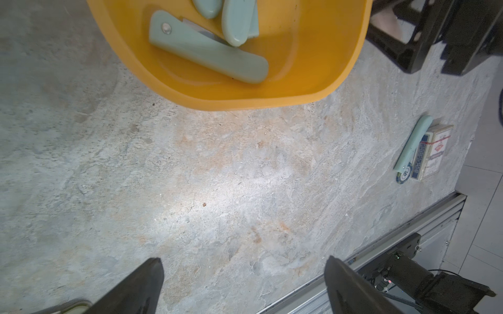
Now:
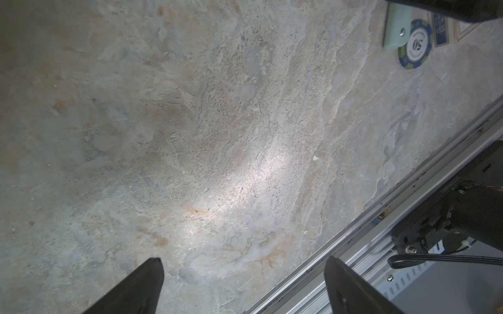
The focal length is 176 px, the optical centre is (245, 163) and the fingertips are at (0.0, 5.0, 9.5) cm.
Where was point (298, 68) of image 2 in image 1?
[360, 166]
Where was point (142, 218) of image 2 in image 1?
[257, 221]
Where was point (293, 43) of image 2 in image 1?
[364, 153]
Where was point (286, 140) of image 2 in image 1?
[339, 200]
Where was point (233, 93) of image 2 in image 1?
[331, 167]
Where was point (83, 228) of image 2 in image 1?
[227, 217]
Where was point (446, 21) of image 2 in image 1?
[420, 168]
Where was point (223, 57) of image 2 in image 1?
[337, 148]
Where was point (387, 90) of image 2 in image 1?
[387, 190]
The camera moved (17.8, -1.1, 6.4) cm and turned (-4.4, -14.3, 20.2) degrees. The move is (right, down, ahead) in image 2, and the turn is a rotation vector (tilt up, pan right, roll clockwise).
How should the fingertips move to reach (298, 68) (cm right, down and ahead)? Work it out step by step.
In image 1: (360, 166)
Lens distortion: small
Corrected for the turn = (360, 166) rotated by (4.4, 14.3, -20.2) degrees = (427, 93)
Shift in x = 427 − 298 = 129 px
Pixels from centre = 427 − 245 = 182 px
Depth = (focal length × move right − pixels from centre × move ahead) ÷ shift = (176 × 17.8 − 182 × 6.4) ÷ 129 = (3132.8 − 1164.8) ÷ 129 = 1968 ÷ 129 = 15.3 cm
Right of the camera ≈ 4.6 cm
Down from the camera ≈ -7.7 cm
From the fingertips = (right, down, depth) − fingertips = (4.6, -7.7, 15.3) − (0.0, 5.0, 9.5) = (4.6, -12.7, 5.8) cm
Would closing now pinch that exact spot? no
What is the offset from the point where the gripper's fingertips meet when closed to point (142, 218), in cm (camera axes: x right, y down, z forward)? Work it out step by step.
In image 1: (257, 221)
Lens distortion: small
Corrected for the turn = (257, 221) rotated by (4.4, 14.3, -20.2) degrees = (319, 194)
Shift in x = 319 − 142 = 177 px
Pixels from centre = 319 − 245 = 74 px
Depth = (focal length × move right − pixels from centre × move ahead) ÷ shift = (176 × 17.8 − 74 × 6.4) ÷ 177 = (3132.8 − 473.6) ÷ 177 = 2659.2 ÷ 177 = 15.0 cm
Right of the camera ≈ -8.8 cm
Down from the camera ≈ 4.3 cm
From the fingertips = (right, down, depth) − fingertips = (-8.8, 4.3, 15.0) − (0.0, 5.0, 9.5) = (-8.8, -0.7, 5.5) cm
Would closing now pinch that exact spot? no
